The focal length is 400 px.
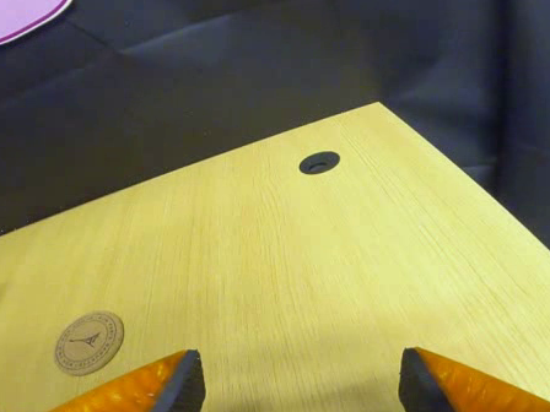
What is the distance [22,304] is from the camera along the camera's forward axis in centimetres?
41.5

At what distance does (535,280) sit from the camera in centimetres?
24.0

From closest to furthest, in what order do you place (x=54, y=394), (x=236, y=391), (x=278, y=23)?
(x=236, y=391) → (x=54, y=394) → (x=278, y=23)

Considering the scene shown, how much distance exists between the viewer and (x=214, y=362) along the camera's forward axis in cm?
27.7

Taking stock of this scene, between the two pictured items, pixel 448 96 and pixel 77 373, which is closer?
pixel 77 373

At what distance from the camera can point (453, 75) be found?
0.516m

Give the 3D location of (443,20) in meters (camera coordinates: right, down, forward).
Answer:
(0.239, -0.296, 0.465)

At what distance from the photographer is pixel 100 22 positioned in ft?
1.381

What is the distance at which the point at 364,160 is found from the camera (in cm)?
44.9

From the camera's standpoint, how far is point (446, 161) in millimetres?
395

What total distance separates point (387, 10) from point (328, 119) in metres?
0.203

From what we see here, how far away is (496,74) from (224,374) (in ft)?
1.864

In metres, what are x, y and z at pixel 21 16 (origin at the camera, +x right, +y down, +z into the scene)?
(-0.338, -0.277, 0.384)

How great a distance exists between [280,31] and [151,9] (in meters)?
0.171

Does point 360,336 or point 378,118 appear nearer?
point 360,336

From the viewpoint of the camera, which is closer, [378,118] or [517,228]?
[517,228]

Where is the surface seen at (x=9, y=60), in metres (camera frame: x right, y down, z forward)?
(-0.371, -0.222, 0.421)

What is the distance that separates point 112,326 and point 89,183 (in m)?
0.336

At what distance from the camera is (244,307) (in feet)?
1.045

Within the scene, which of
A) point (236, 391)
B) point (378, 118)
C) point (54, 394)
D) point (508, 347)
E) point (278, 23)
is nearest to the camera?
point (508, 347)

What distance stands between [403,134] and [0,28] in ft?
1.853

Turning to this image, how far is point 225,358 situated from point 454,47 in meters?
0.538

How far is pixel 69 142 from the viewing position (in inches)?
21.03
